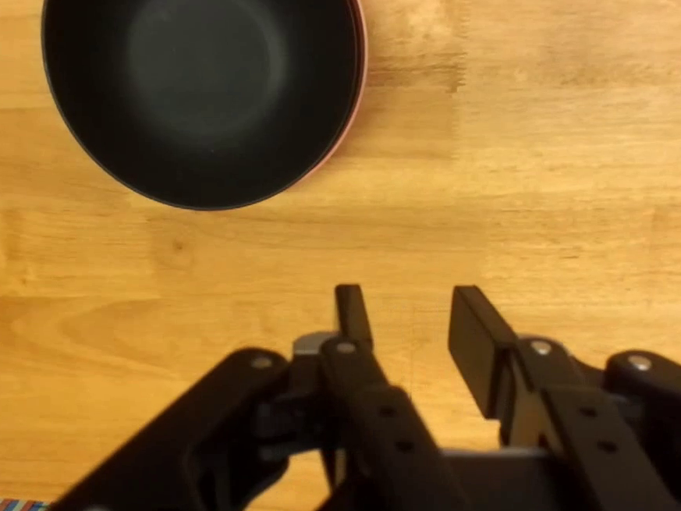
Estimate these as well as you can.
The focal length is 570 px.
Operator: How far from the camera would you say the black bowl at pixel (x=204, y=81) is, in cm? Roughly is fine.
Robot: Approx. 40cm
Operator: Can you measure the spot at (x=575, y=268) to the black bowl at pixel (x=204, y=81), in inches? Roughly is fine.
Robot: Approx. 12in
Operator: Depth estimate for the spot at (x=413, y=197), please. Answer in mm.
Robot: Approx. 416mm
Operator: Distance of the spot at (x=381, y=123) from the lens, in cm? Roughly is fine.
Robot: Approx. 40cm
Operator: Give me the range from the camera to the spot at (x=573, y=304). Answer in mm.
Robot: Approx. 433mm
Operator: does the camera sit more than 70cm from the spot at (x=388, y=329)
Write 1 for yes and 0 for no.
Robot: 0
